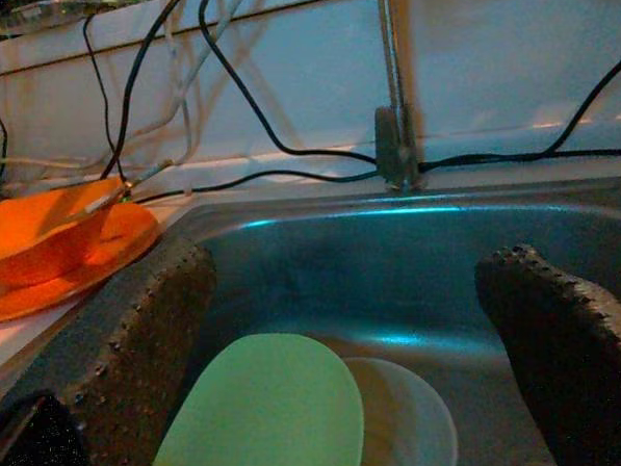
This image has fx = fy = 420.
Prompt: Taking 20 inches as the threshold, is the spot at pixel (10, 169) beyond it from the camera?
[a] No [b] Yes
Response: [b] Yes

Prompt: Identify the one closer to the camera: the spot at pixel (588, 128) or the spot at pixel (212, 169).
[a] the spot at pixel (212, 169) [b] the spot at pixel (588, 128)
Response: [b] the spot at pixel (588, 128)

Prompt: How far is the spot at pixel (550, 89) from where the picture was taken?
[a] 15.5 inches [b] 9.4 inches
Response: [a] 15.5 inches

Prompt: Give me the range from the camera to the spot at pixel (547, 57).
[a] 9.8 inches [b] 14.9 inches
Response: [b] 14.9 inches

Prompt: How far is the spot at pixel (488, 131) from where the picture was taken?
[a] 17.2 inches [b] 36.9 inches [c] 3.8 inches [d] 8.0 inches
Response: [a] 17.2 inches

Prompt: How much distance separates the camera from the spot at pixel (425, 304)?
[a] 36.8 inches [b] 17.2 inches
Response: [b] 17.2 inches

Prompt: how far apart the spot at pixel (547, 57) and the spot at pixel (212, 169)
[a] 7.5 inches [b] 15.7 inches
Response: [b] 15.7 inches

